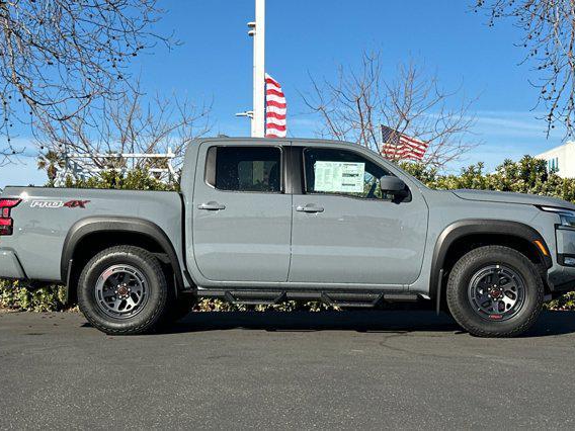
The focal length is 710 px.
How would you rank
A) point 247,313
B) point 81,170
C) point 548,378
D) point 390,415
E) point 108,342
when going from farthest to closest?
point 81,170
point 247,313
point 108,342
point 548,378
point 390,415

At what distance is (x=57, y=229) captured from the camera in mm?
6943

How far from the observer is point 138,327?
6883 mm

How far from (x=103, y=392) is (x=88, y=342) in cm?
196

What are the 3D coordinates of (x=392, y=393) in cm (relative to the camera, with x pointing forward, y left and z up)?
(473, -70, -118)

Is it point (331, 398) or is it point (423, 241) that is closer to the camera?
point (331, 398)

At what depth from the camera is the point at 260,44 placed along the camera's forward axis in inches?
507

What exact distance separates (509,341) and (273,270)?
2335 mm

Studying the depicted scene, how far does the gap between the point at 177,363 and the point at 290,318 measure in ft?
9.52

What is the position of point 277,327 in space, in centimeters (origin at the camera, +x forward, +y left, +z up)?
(763, 10, -120)

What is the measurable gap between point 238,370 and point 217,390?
573 millimetres

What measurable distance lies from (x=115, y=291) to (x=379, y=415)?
11.6 feet

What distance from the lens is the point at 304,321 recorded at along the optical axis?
8.10 meters

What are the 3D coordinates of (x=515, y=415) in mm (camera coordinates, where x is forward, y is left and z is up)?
(4258, -1368, -1198)

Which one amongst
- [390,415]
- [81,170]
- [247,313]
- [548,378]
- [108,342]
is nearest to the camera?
[390,415]

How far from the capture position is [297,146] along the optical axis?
718cm

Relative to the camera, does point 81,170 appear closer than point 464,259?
No

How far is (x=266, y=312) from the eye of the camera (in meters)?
9.00

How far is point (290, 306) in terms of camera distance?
362 inches

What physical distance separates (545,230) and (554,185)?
298cm

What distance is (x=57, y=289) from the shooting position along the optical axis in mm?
9085

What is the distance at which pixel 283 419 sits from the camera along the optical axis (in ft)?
13.6

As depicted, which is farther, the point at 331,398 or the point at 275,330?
the point at 275,330
